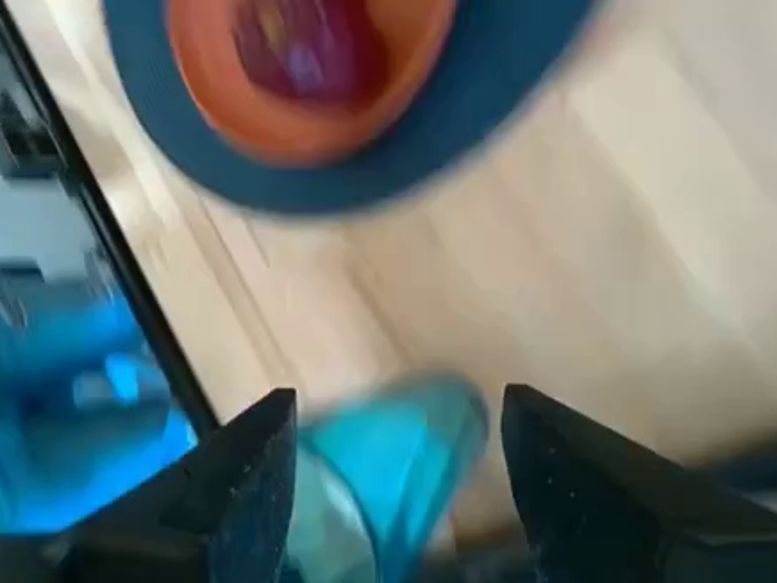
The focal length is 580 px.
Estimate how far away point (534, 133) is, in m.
0.294
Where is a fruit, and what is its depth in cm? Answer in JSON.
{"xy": [308, 38], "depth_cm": 27.1}
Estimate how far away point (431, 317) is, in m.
0.343
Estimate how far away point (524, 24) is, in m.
0.286
